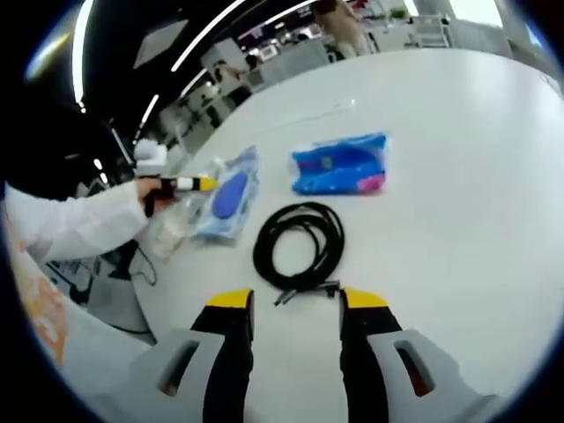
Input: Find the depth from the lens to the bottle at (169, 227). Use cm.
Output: 32.2
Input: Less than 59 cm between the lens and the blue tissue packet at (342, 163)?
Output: Yes.
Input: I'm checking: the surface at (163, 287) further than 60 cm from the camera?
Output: No.
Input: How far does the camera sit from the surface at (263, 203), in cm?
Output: 29.2
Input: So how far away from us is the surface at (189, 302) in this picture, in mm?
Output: 240
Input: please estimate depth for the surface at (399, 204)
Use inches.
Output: 6.9
